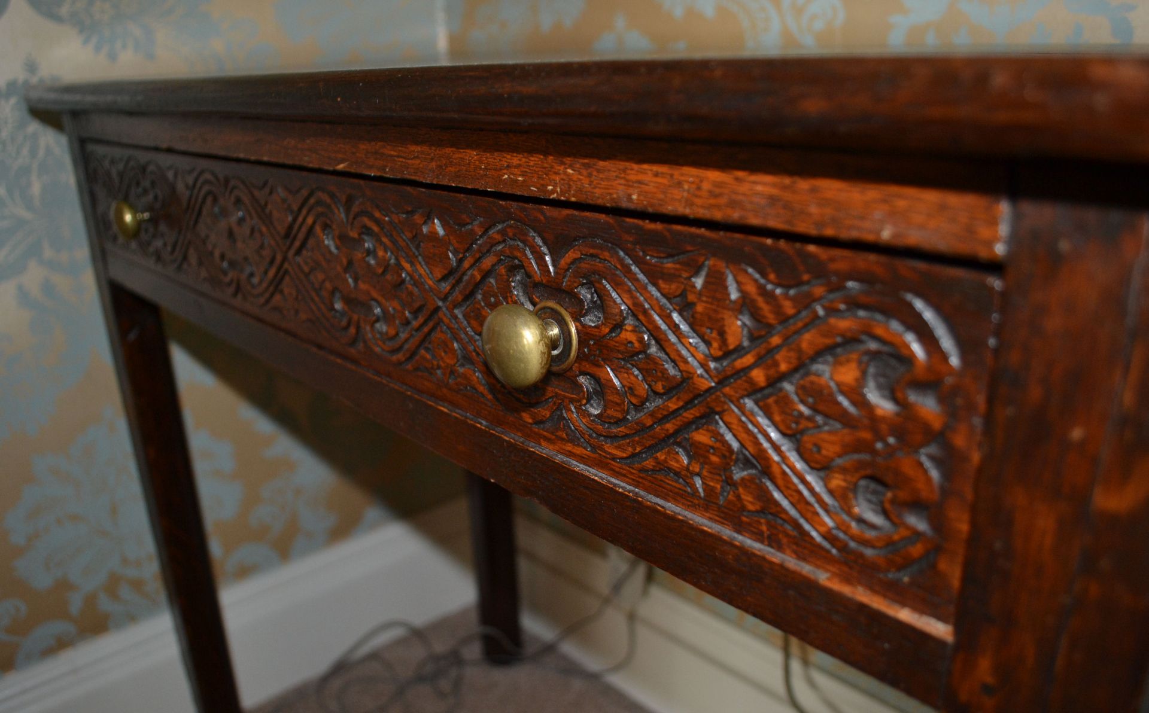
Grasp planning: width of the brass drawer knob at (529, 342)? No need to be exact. 3 cm.
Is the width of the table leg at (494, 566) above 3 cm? Yes.
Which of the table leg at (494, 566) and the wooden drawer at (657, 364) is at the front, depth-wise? The wooden drawer.
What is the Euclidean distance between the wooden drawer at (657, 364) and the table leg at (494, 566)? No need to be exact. 81 cm.
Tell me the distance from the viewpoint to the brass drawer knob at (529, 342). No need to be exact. 44 cm.
